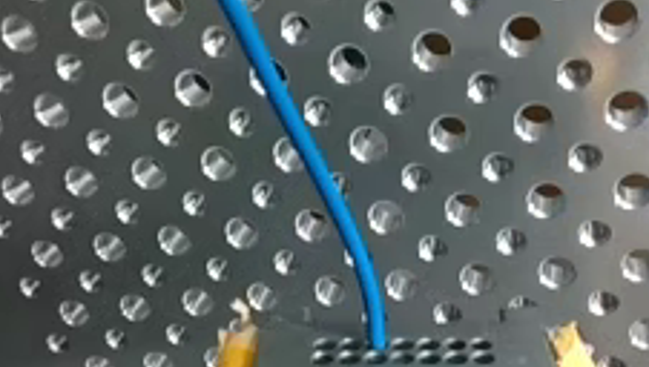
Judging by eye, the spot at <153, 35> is 0.211 metres from the camera.
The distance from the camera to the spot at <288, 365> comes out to 0.116 metres.
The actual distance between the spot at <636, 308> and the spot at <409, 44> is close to 0.086 metres.
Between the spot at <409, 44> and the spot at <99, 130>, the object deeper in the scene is the spot at <99, 130>.
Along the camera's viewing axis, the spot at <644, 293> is 0.206 metres out.
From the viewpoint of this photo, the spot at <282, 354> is 0.119 metres away.
